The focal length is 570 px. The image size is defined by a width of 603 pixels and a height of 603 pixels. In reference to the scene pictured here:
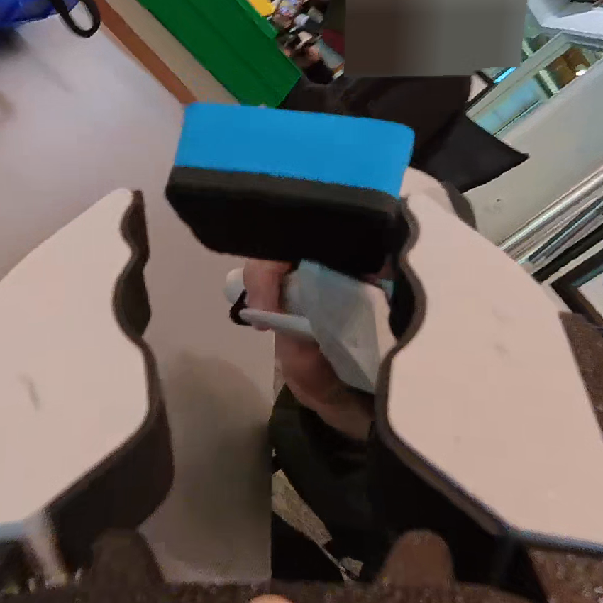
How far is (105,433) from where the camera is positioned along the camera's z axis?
7.2 cm

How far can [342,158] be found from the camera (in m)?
0.116

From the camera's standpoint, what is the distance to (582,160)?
4.005 m

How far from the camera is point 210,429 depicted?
318mm

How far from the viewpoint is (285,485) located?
1.153 ft

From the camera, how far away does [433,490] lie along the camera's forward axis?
70mm

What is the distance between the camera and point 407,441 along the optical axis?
73 mm
